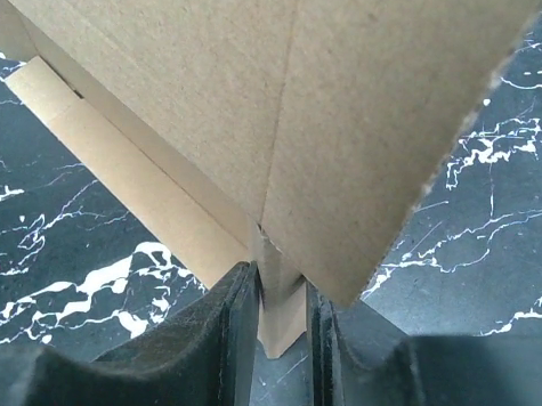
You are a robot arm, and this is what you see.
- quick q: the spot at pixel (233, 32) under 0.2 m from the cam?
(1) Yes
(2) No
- (1)
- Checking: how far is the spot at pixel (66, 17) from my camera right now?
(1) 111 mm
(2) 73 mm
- (1)
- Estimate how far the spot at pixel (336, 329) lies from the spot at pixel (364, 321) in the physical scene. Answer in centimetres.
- 0.8 cm
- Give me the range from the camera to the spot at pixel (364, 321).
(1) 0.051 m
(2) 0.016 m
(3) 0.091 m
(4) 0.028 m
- (3)
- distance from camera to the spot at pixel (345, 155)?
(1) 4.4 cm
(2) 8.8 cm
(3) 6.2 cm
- (3)
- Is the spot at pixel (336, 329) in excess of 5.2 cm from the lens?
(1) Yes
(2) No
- (1)
